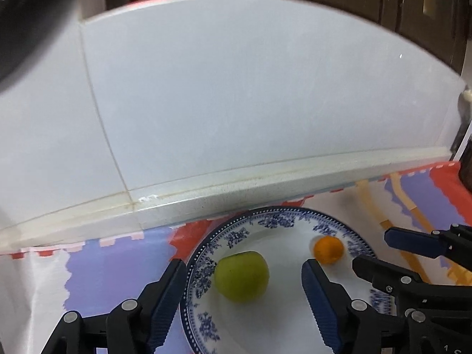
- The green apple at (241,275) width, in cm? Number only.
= 4.9
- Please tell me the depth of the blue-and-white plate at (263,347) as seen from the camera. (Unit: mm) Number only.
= 167
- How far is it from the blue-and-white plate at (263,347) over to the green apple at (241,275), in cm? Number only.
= 7.3
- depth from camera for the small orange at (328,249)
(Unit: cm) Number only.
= 21.5
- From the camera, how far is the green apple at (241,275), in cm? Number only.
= 17.6
